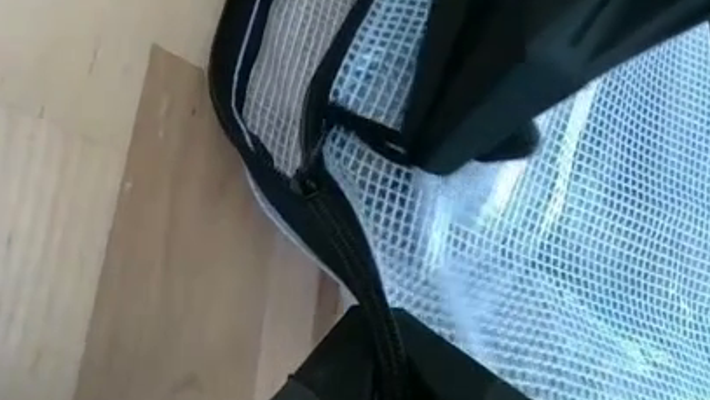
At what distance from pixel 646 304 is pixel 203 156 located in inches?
4.82

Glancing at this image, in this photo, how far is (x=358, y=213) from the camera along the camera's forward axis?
0.427ft

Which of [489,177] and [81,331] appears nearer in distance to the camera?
[81,331]

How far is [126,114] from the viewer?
125 mm

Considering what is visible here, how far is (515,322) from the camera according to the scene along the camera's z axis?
13.2 cm

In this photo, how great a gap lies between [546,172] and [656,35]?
0.155 feet

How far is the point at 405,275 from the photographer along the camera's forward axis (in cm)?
12.7

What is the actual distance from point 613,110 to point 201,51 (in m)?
0.116

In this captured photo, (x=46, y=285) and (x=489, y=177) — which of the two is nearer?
(x=46, y=285)

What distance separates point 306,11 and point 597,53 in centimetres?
7.2

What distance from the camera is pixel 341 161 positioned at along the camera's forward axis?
0.135m

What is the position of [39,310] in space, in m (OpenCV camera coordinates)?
(-0.061, 0.021, 0.104)

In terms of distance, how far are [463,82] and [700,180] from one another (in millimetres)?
100

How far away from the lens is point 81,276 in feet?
0.364

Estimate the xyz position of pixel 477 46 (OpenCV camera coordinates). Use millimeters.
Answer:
(25, -31, 118)

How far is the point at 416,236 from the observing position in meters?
0.130

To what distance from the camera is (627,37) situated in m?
0.107

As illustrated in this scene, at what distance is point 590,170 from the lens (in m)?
0.158

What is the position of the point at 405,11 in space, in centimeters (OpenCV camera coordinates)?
(1.2, -4.6, 14.4)

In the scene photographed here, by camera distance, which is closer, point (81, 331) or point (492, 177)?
point (81, 331)
